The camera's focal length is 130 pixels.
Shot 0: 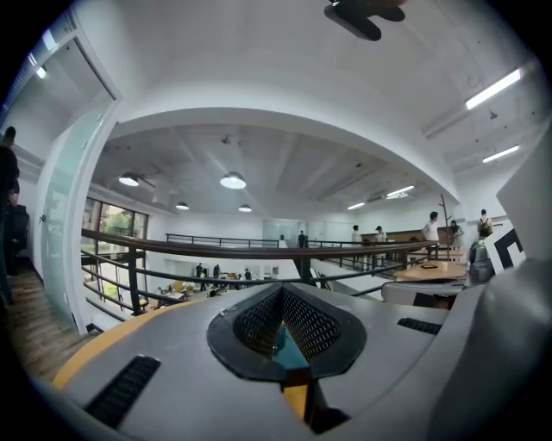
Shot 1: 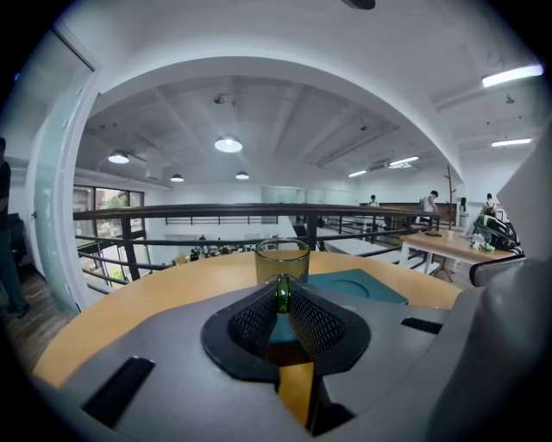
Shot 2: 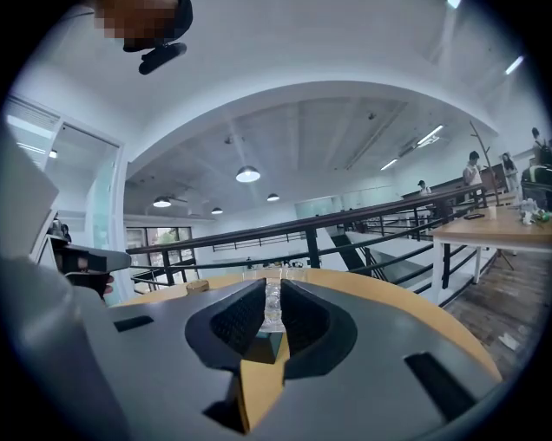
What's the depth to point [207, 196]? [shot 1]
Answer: Approximately 18 ft.
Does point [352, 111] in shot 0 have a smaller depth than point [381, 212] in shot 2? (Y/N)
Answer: N.
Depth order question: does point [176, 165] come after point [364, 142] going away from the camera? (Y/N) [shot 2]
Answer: N.
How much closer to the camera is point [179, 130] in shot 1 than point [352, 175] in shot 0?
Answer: 4 ft.
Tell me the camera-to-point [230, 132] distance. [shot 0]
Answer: Approximately 9 ft.
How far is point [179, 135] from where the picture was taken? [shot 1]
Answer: Approximately 10 ft.
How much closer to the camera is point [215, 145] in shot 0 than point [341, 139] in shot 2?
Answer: 2 ft.
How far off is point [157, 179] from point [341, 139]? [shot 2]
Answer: Approximately 21 ft.
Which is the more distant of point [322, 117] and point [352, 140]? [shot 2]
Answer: Point [352, 140].
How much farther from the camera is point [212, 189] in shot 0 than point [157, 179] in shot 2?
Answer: 6 ft.
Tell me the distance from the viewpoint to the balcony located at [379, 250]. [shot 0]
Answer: Approximately 3 ft.
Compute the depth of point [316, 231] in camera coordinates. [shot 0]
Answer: Approximately 21 ft.
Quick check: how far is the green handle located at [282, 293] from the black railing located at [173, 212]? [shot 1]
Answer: Approximately 3 ft.
